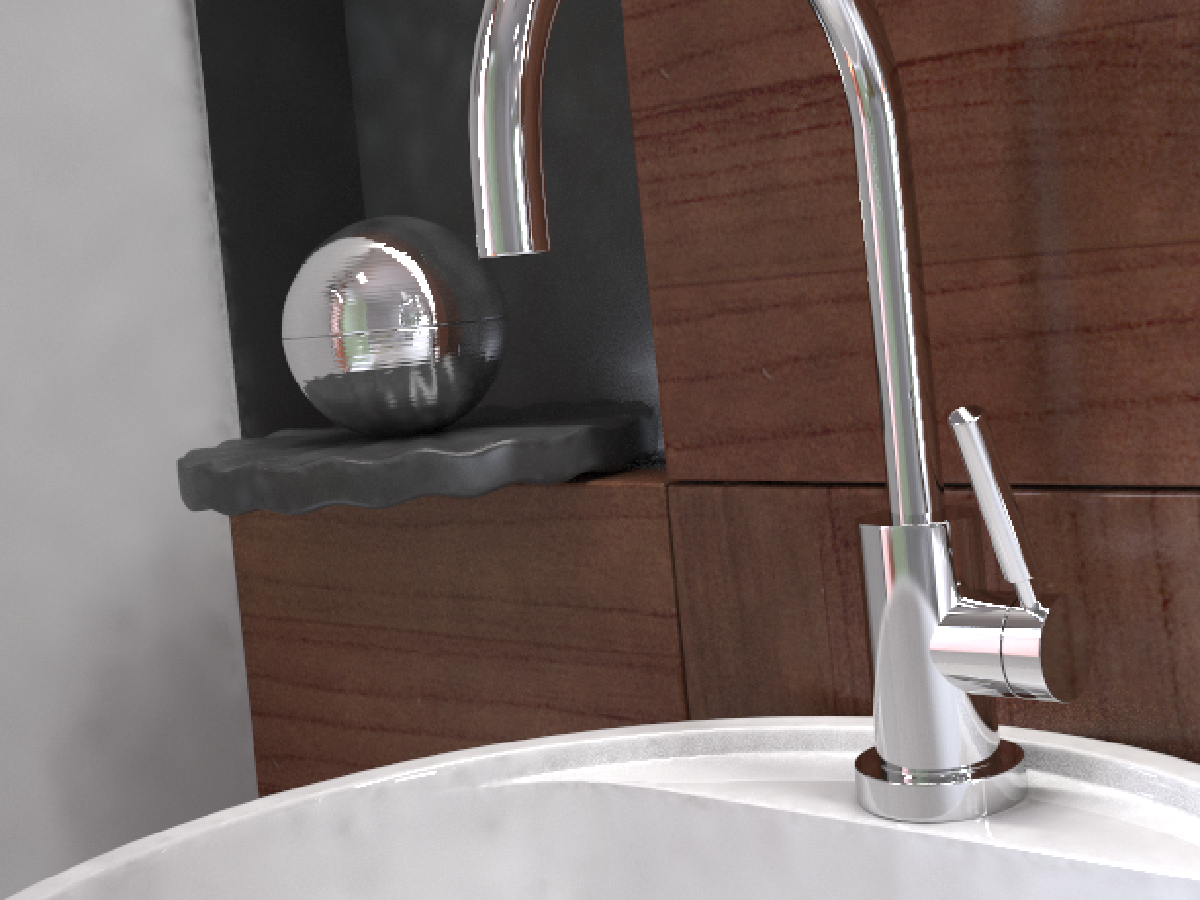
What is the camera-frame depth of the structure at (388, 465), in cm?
81.8
